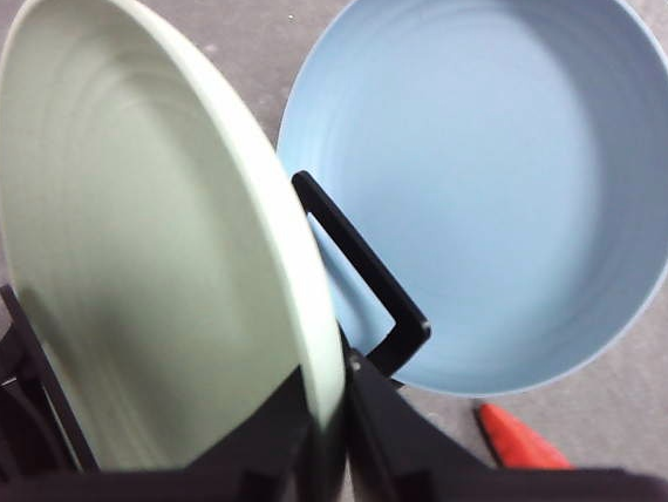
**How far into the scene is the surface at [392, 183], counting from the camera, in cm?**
28.9 centimeters.

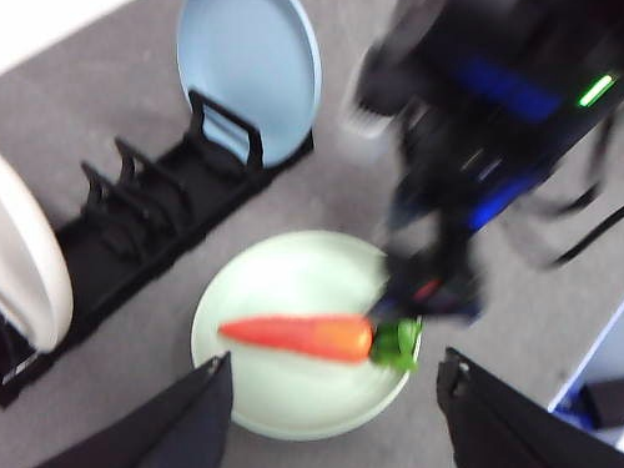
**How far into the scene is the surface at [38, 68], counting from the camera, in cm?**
79.1 centimeters.

